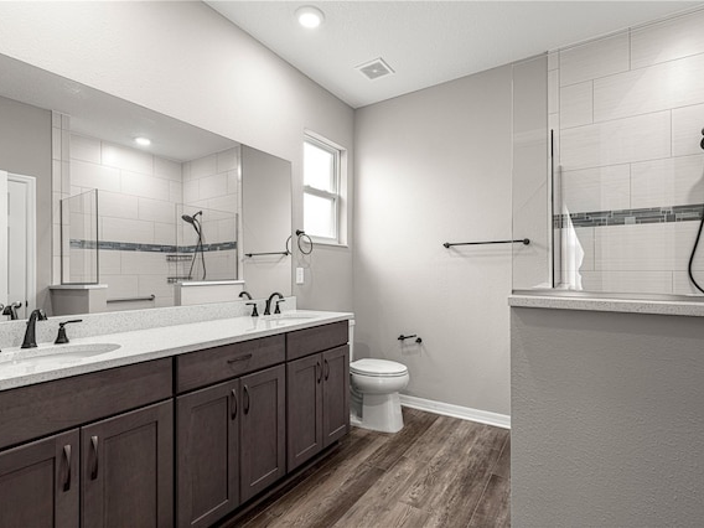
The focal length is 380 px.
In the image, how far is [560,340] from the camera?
1.21 metres

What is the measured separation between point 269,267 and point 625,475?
7.16 ft

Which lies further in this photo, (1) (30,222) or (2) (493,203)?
(2) (493,203)

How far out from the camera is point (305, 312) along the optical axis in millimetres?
2719

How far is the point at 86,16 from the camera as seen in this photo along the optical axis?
169 centimetres

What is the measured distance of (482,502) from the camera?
1.87 metres

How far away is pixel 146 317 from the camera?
194 cm

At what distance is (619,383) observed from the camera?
1116 millimetres

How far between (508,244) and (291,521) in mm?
2207

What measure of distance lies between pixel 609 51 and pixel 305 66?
2.10m

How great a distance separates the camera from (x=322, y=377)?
2265 mm

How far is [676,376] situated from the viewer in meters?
1.04

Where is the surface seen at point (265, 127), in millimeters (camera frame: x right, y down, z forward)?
(-597, -950, 2633)

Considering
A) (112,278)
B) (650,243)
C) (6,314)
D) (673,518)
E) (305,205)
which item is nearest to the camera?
(673,518)

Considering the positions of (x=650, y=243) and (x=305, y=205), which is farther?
(x=305, y=205)

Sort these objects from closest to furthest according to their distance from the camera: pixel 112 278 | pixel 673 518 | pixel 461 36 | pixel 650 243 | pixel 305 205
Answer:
pixel 673 518, pixel 650 243, pixel 112 278, pixel 461 36, pixel 305 205

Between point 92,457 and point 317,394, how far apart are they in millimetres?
1188

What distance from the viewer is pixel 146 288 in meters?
1.97

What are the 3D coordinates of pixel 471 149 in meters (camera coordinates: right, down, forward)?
(0.94, -0.90, 2.95)

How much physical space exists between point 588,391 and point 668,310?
327 millimetres

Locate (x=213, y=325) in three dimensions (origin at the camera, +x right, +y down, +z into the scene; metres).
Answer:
(-0.75, 0.33, 2.07)

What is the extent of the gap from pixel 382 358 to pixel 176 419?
2.13 metres

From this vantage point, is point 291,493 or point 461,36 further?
point 461,36
